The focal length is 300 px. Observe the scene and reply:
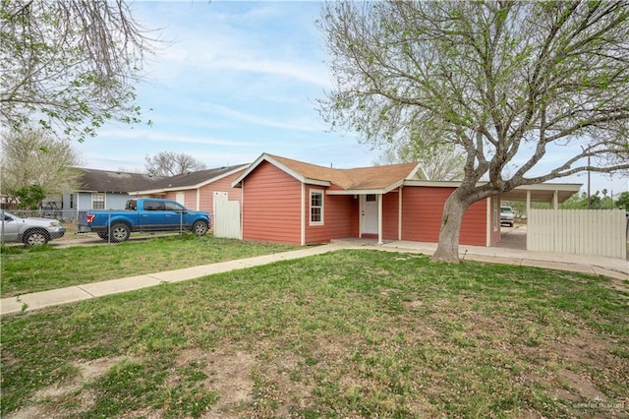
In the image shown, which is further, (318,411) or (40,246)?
(40,246)

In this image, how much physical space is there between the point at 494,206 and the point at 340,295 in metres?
11.1

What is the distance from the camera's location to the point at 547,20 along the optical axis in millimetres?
6105

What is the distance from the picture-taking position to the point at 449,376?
2.77 metres

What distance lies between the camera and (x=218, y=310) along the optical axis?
4.42 meters

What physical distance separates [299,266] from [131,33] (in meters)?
5.57

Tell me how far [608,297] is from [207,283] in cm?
728

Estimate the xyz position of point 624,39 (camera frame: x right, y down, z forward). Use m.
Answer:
(5.84, -3.19, 5.68)

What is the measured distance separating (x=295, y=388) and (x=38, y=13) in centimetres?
572

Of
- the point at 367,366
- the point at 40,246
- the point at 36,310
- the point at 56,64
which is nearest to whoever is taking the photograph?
the point at 367,366

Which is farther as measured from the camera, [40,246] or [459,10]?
[40,246]

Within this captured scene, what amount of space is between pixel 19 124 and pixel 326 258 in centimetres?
729

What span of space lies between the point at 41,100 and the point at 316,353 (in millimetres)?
6848

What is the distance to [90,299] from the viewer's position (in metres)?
5.03

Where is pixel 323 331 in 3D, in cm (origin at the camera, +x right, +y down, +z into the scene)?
(11, 150, 369)

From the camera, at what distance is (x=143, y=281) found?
6203 millimetres

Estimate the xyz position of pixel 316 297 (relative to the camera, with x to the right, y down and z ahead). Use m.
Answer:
(0.04, 1.45, 4.98)

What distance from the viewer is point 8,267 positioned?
7246 mm

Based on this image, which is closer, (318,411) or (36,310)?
(318,411)

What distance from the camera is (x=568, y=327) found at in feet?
12.9

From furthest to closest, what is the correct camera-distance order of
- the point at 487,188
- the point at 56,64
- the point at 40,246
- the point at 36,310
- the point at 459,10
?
1. the point at 40,246
2. the point at 487,188
3. the point at 459,10
4. the point at 56,64
5. the point at 36,310

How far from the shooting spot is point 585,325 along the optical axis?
4031 mm

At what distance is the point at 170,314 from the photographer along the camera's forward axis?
13.9 ft
